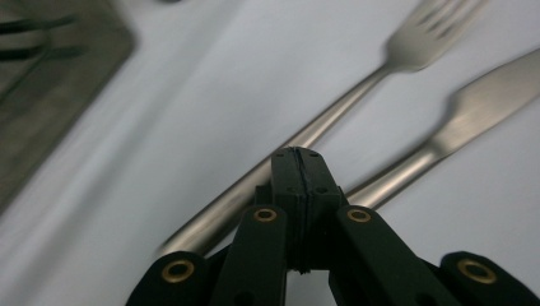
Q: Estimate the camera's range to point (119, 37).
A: 12.5 centimeters
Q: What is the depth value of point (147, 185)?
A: 11.5 centimeters
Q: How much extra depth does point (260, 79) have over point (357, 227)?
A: 6.5 centimeters
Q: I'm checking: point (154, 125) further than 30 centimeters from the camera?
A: No
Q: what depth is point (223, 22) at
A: 14.1 centimeters
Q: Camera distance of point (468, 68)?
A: 13.0 centimeters
